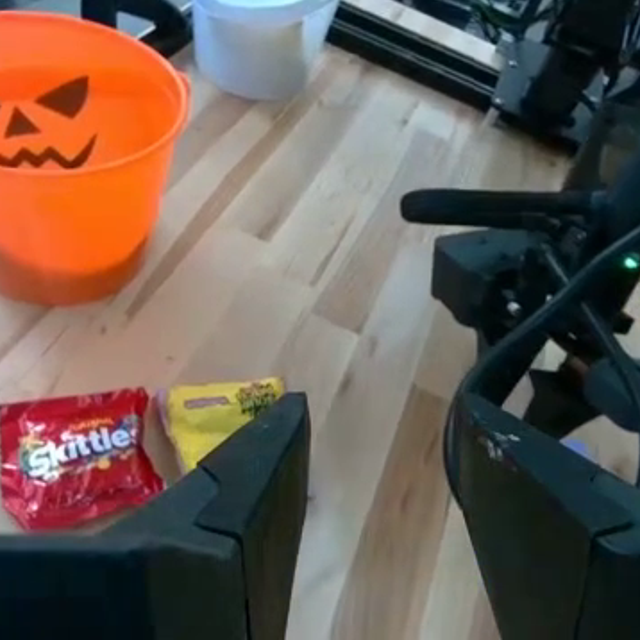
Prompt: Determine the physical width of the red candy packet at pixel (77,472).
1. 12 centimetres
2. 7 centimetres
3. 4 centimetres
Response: 2

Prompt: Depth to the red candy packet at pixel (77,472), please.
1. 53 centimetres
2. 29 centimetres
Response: 2

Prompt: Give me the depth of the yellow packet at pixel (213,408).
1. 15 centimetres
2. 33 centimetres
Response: 2

